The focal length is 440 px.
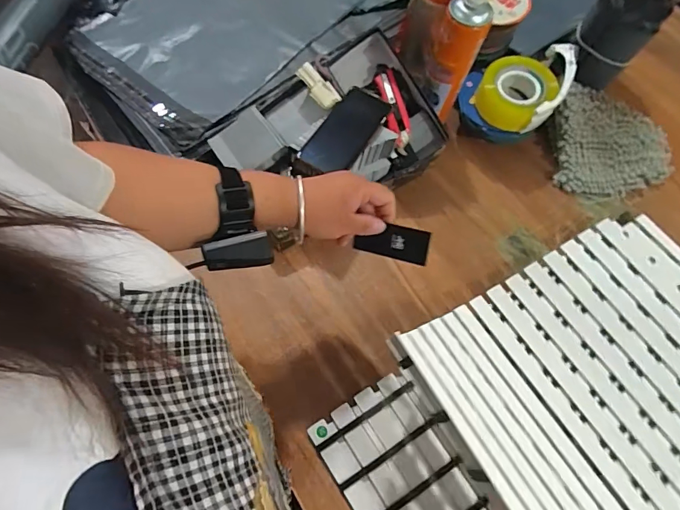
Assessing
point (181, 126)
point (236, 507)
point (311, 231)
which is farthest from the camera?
point (181, 126)

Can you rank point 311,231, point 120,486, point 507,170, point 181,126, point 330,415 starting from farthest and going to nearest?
1. point 507,170
2. point 181,126
3. point 330,415
4. point 311,231
5. point 120,486

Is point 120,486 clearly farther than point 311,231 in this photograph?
No

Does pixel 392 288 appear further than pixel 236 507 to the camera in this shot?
Yes

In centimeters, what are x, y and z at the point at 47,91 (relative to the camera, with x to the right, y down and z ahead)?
(-23.5, -13.2, 33.1)

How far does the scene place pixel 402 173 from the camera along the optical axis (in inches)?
28.46

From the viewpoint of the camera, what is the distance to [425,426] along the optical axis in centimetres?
60.2

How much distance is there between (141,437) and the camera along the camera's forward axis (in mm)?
186

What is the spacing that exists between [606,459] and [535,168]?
0.48 m

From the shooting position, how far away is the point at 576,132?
2.685 feet

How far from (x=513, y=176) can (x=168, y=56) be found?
0.72 metres

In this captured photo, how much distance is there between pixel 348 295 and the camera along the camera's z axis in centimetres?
69.5

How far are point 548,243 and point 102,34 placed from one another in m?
0.94

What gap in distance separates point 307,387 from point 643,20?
2.653 ft

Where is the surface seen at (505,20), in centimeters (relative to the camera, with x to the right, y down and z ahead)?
(27.9, -39.9, 77.5)

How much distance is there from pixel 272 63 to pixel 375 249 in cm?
55.1

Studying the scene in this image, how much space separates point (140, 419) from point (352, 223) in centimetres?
32.5

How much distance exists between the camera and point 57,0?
2.827 feet

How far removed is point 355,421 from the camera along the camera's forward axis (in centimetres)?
60.1

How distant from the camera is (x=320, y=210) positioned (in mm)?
473

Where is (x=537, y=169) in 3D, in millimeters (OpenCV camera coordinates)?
(356, -155, 833)

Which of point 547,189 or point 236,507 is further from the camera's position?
point 547,189

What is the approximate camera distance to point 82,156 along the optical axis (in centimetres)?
30.8
